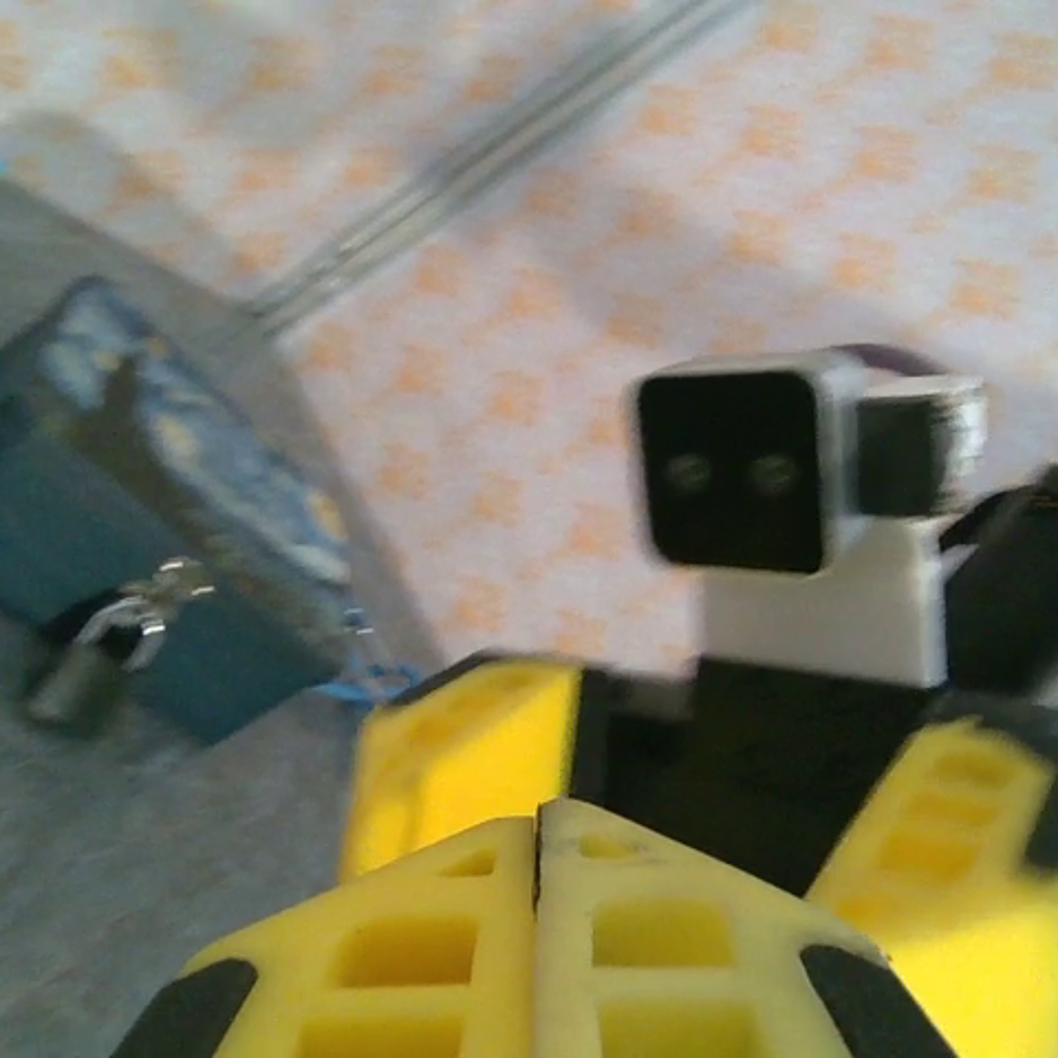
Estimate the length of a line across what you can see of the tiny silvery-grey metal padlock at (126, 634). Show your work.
Physical size ~ 7.7 cm
Opposite edges: (52, 729), (184, 561)
Size in pixels = sqrt((184 - 52)**2 + (729 - 561)**2) = 214 px
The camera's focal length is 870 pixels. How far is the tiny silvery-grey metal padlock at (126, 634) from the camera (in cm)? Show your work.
Depth = focal length * physical size / size in pixels = 870 * 7.7 / 214 = 31.3 cm
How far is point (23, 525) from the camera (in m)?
0.303
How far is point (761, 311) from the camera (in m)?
0.729
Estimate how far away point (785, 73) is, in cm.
73.7
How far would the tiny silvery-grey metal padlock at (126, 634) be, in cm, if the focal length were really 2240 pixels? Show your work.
Depth = focal length * physical size / size in pixels = 2240 * 7.7 / 214 = 80.6 cm
